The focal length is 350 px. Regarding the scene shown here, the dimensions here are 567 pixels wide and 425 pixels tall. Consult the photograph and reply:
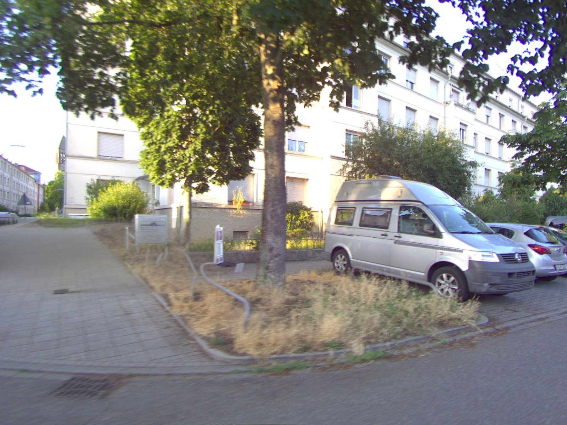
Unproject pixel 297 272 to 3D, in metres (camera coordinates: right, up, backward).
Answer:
(0.31, -1.30, -7.85)

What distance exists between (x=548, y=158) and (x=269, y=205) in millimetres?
12692

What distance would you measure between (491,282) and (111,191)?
13503 millimetres

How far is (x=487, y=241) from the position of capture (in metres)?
6.47

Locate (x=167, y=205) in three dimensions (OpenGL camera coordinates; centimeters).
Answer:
(-651, 40, -1930)

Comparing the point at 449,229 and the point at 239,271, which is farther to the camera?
the point at 239,271

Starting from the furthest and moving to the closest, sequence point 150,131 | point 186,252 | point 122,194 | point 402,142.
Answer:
point 402,142, point 122,194, point 150,131, point 186,252

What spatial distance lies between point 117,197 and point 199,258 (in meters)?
7.39

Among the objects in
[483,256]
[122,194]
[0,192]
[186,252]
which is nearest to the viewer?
[483,256]

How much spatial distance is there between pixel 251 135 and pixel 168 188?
29.7 ft

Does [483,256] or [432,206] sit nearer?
[483,256]

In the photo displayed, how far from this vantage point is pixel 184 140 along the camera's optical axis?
12.7 m

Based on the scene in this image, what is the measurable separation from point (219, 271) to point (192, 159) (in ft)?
14.8

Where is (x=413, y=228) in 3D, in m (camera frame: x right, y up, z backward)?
(2.73, -0.32, -7.45)

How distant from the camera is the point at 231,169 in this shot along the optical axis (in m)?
13.6

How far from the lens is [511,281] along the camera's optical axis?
253 inches

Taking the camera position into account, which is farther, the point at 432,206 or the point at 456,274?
the point at 432,206

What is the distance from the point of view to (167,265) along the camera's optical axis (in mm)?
7835

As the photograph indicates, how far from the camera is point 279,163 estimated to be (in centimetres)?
666

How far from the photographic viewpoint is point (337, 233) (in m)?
9.35

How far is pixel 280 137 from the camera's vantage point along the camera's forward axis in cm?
668

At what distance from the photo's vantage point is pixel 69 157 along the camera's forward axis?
21.7m

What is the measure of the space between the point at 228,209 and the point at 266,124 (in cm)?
1175
